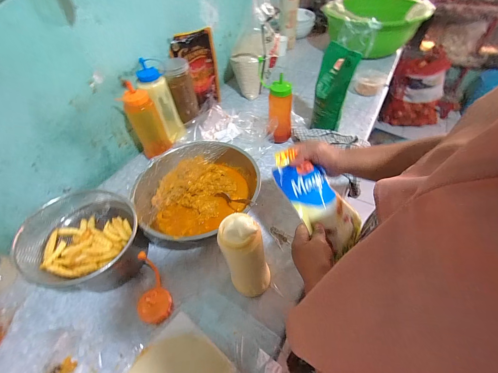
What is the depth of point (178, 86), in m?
0.72
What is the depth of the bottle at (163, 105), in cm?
70.2
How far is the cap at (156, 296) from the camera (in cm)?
44.8
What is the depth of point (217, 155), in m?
0.52
